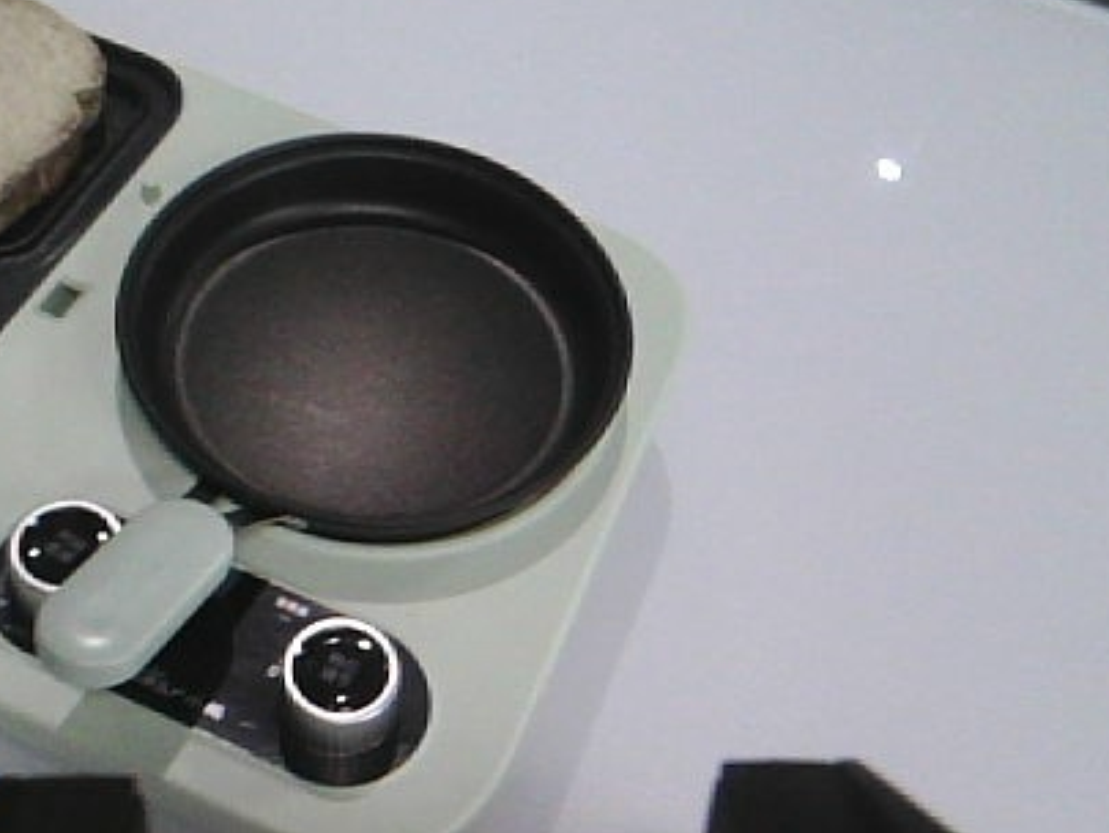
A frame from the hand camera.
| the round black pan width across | 0.16 m |
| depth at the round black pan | 0.45 m |
